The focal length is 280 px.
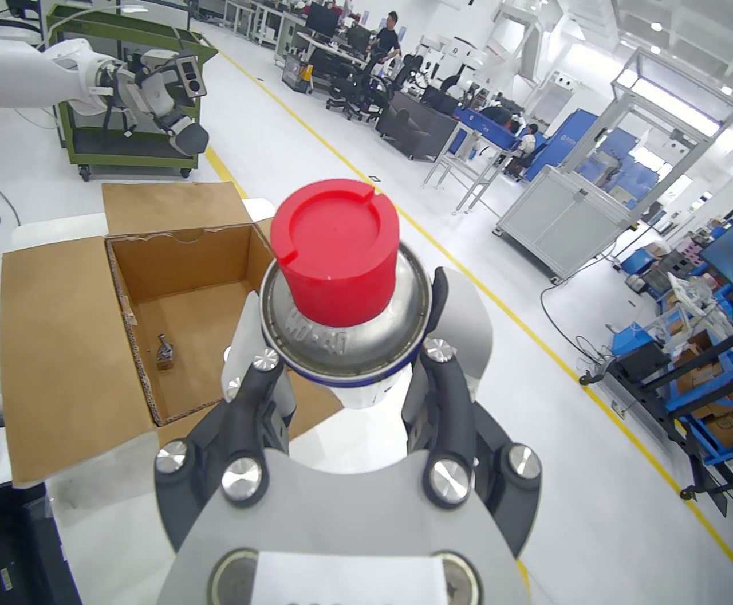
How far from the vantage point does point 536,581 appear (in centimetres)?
93.2

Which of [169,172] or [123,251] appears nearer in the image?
[123,251]

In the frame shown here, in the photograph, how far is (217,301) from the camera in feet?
1.83

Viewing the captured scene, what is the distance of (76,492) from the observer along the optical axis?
1.048 ft

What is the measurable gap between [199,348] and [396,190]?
9.029 feet

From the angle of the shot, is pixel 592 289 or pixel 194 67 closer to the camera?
pixel 194 67

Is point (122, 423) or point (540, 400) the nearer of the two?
point (122, 423)

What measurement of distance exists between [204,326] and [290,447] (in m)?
0.27

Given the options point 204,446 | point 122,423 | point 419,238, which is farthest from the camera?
point 419,238

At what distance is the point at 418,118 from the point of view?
134.63 inches

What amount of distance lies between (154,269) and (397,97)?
4017 mm

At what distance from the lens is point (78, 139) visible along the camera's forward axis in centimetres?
133.0

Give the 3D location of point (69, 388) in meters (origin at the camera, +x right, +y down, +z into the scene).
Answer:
(-0.294, 0.098, 0.262)

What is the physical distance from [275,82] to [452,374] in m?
4.84

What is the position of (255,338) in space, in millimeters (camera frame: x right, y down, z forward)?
(-37, 16, 99)

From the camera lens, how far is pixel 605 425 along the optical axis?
1682mm

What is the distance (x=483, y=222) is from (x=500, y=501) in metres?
3.64

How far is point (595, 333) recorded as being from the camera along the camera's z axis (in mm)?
2502

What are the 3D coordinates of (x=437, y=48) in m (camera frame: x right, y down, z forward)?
(1.065, -3.210, 3.405)

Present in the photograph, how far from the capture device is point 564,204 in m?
2.67

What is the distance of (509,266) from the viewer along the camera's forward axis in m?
2.74

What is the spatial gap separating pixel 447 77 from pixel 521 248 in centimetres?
243.6

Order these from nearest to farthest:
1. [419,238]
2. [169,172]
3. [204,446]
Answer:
[204,446] → [169,172] → [419,238]
